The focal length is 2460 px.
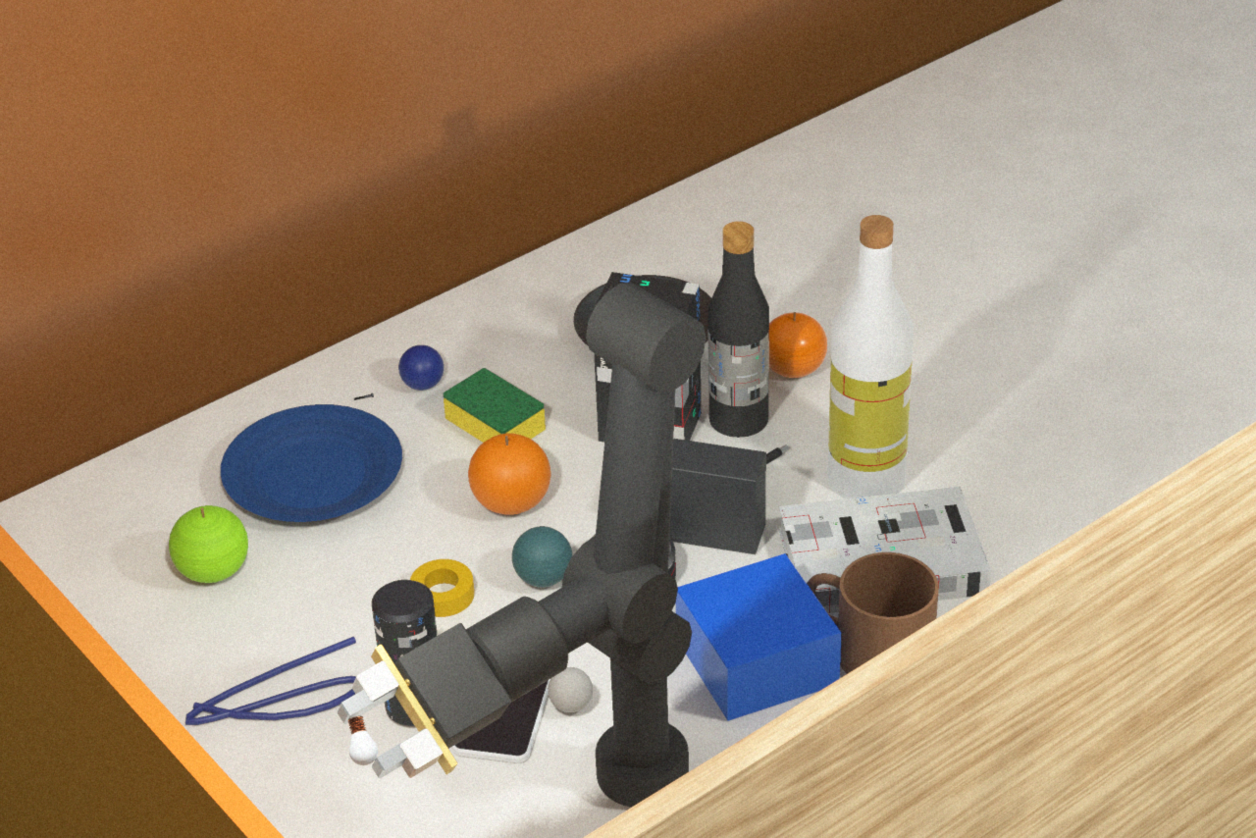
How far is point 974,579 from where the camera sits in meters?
2.25

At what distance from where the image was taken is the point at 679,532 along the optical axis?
7.635 feet

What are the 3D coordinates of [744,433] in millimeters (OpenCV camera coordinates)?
(116, 14, 2452)

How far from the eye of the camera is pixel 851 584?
2192mm

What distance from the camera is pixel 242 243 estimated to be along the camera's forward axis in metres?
2.59

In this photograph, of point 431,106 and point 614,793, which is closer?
point 614,793

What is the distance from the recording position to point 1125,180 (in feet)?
9.15

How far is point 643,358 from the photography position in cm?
179.1

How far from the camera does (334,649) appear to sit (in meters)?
2.23

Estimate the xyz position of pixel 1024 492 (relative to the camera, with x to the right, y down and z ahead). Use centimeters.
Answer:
(38.4, 7.1, 237.8)

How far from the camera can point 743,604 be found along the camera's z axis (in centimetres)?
217.4

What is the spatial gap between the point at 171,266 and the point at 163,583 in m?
0.39

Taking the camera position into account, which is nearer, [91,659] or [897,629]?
[91,659]

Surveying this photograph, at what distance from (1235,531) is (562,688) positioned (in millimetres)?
622

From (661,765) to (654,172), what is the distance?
41.45 inches

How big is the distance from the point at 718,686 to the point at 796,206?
78.5cm

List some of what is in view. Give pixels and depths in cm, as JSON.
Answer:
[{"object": "mug", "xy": [880, 597], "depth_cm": 222.2}]

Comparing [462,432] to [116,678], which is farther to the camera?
[462,432]
